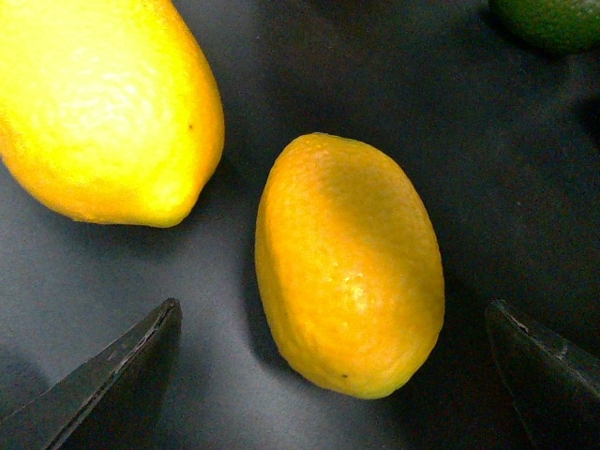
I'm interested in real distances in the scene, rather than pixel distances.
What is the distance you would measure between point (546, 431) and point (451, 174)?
0.353 ft

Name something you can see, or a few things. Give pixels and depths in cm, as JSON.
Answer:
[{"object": "golden lemon", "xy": [352, 267], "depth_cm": 8.9}, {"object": "pale lemon", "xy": [104, 104], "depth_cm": 8.7}]

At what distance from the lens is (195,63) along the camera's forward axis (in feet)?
0.34

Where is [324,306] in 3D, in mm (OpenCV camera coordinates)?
(6, 18, 88)

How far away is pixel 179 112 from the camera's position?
96 mm

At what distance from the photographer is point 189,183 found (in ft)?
0.34

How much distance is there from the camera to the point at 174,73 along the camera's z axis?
3.79 inches

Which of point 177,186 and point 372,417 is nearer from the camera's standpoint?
point 177,186

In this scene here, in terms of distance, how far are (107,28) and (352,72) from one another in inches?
4.33

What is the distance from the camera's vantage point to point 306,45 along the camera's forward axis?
17.1 cm

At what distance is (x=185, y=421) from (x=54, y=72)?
101 millimetres

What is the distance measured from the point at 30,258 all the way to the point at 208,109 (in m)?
0.08

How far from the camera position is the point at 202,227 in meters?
0.13

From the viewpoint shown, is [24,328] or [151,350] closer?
[151,350]

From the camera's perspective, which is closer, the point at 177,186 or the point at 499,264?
the point at 177,186

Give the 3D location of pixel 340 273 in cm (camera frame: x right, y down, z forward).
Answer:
(1.0, 1.0, 8.8)

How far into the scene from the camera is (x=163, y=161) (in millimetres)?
96

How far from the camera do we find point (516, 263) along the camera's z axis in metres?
0.15
